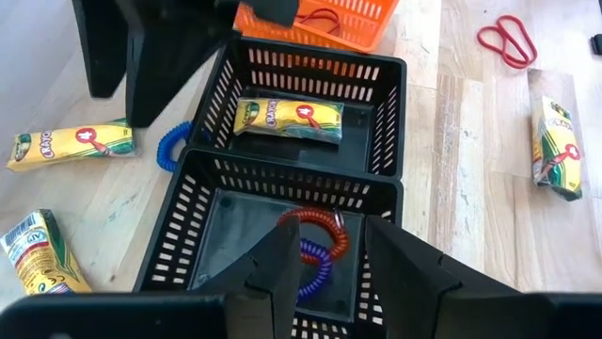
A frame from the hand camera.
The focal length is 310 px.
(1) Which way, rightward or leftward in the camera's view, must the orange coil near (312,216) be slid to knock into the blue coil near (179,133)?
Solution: leftward
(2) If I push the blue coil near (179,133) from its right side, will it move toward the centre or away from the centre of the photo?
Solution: away from the centre
